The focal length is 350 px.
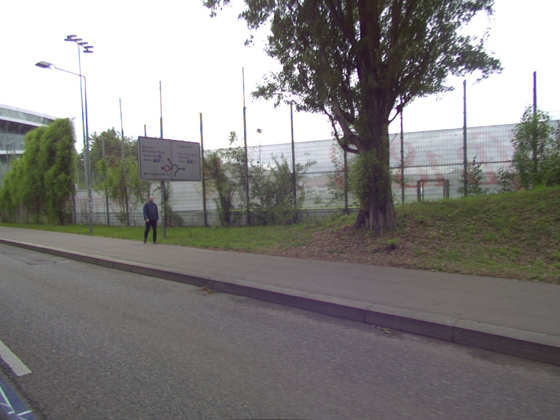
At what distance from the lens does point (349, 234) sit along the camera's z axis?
998cm

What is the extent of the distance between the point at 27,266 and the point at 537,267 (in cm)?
1220

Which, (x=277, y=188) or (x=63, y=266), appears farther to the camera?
(x=277, y=188)

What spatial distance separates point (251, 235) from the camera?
42.5 feet

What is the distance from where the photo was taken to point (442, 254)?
7824 mm

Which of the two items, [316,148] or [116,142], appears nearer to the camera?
[316,148]

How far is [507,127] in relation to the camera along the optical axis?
47.8ft

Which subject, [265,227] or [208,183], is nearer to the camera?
[265,227]

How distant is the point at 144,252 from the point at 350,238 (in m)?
6.26

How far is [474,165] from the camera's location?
14965 millimetres

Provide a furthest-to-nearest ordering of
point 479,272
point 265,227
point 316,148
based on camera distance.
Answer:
point 316,148
point 265,227
point 479,272

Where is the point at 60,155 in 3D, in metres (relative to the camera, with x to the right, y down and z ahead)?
(-16.54, -3.99, 25.93)

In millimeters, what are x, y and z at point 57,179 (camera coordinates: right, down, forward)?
(-16832, -2246, 26109)

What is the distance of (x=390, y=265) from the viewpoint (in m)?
7.42

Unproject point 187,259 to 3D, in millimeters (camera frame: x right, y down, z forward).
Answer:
(-2385, 1234, 8951)

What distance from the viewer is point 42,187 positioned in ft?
93.5

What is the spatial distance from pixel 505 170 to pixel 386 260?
400 inches

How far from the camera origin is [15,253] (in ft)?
42.5

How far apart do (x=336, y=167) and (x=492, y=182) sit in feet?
21.5

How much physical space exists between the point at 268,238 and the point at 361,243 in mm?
3802

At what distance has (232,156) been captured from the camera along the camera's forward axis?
58.9ft

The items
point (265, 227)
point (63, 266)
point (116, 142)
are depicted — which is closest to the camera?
point (63, 266)

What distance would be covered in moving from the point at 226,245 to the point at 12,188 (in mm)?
33146
